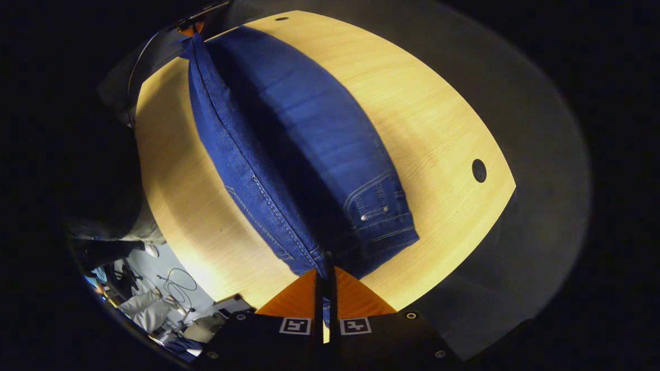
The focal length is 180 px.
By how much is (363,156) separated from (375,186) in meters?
0.05

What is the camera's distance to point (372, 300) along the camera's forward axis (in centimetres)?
7.9

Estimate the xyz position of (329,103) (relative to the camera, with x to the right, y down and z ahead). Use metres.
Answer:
(0.000, -0.150, 0.258)

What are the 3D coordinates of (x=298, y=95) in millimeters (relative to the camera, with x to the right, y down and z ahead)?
(-49, -167, 255)

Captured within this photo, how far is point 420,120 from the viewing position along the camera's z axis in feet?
0.91

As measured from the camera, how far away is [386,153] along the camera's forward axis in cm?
25.5

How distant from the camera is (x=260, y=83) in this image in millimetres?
252

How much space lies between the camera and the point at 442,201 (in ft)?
0.86

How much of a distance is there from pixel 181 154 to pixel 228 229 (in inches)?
7.36

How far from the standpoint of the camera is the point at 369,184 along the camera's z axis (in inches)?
9.52

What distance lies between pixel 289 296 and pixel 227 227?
0.20 metres

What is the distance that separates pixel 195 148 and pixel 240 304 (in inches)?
12.69

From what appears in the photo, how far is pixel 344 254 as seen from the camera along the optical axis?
224 mm

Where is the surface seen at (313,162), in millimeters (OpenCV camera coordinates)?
(-23, -36, 242)

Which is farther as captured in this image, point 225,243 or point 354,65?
point 354,65

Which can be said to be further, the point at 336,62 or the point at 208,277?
the point at 336,62

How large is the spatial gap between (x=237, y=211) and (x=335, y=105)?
0.787ft

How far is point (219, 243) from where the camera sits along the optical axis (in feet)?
0.75

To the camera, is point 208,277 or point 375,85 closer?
point 208,277

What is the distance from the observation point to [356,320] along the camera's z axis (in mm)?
57

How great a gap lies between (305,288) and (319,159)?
0.19 m
